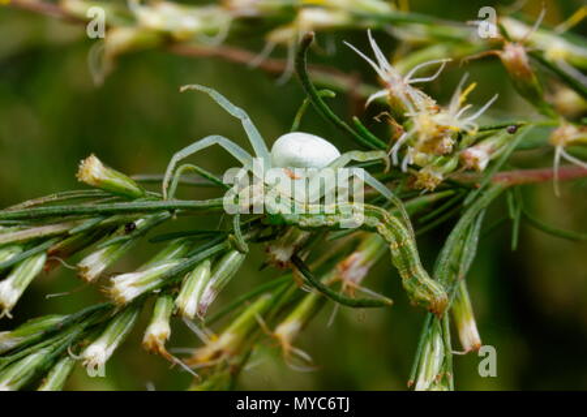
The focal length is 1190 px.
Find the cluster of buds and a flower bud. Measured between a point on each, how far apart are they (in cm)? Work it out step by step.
Cluster of buds: pixel (424, 119), depth ~ 10.8 cm
Flower bud: pixel (234, 334), depth ~ 13.3 cm
Gap in the image plane ~ 2.9 cm
Depth gap = 13.3 - 10.8 = 2.5 cm
Straight-line distance = sqrt(gap in the image plane**2 + depth gap**2) = sqrt(2.9**2 + 2.5**2) = 3.8 cm
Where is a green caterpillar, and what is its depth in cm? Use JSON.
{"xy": [394, 240], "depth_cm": 10.6}
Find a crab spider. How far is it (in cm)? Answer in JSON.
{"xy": [281, 150], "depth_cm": 10.8}
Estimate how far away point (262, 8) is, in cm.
15.2
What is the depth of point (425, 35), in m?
0.15
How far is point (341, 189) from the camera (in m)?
0.11
